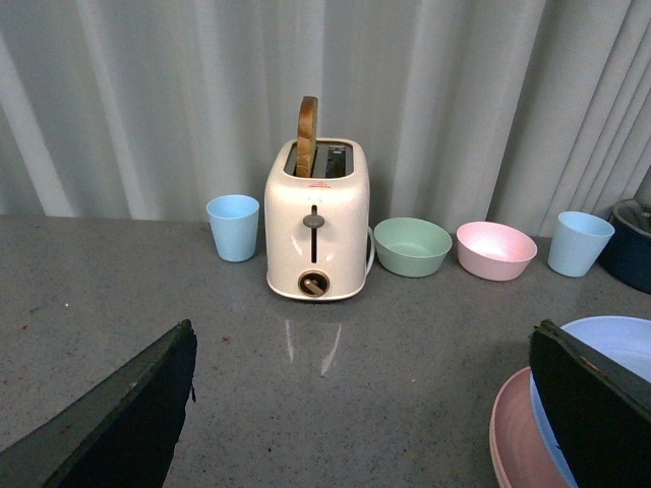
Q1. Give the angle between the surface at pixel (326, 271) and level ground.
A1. 88 deg.

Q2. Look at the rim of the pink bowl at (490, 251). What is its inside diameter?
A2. 4 inches.

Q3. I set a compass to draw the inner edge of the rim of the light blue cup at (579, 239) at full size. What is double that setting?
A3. 3 inches.

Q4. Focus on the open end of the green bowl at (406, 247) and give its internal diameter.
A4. 5 inches.

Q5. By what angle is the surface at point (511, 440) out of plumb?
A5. 57 deg.

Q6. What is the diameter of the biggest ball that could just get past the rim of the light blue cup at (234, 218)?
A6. 3 inches.

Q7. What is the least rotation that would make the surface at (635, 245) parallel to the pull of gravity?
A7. 5 deg.

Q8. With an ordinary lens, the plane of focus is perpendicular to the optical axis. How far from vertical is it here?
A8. 30 deg.

